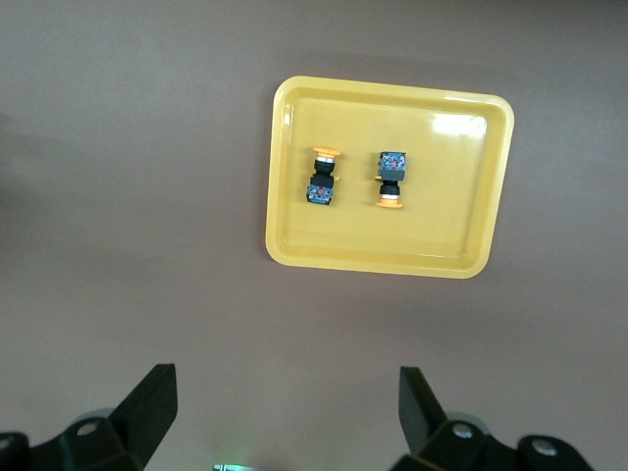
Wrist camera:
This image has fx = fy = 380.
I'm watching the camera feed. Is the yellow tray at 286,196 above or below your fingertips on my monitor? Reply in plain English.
The yellow tray at 286,196 appears above the fingertips in the shot.
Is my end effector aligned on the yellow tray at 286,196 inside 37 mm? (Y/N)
N
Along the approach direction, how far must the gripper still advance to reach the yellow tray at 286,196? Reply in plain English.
Measured along the approach axis, the fingertips are short of the yellow tray at 286,196 by 41.4 cm.
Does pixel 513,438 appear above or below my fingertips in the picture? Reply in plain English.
In the picture, pixel 513,438 is below the fingertips.
